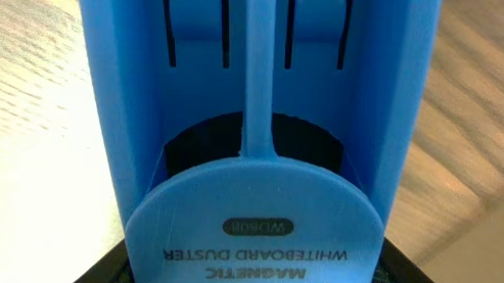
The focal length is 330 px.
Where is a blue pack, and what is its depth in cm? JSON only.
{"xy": [261, 34], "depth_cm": 5.1}
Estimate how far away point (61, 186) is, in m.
0.151
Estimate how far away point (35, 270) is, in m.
0.180
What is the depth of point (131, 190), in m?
0.063
